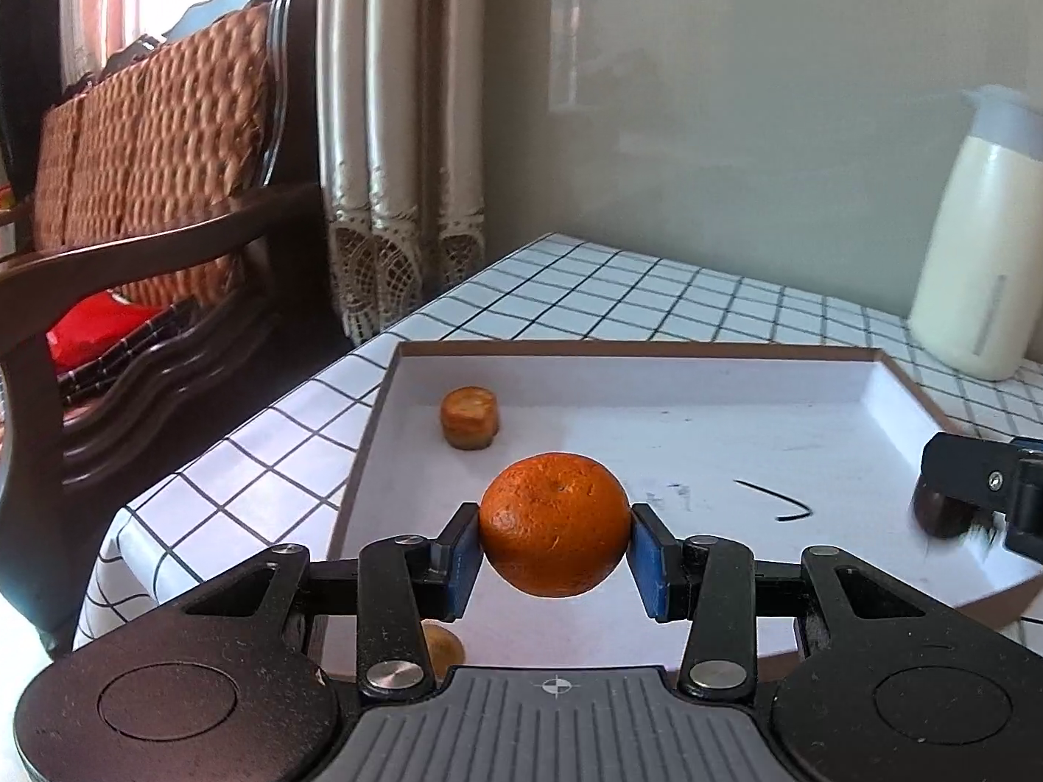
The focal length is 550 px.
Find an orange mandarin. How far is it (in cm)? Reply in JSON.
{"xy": [555, 523], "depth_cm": 12.7}
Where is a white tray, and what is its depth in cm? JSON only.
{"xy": [882, 390], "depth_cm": 33.3}
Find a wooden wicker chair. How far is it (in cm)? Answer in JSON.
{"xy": [116, 168], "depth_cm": 79.8}
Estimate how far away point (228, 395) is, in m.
0.611
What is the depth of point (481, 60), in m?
0.545
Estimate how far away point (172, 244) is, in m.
0.460
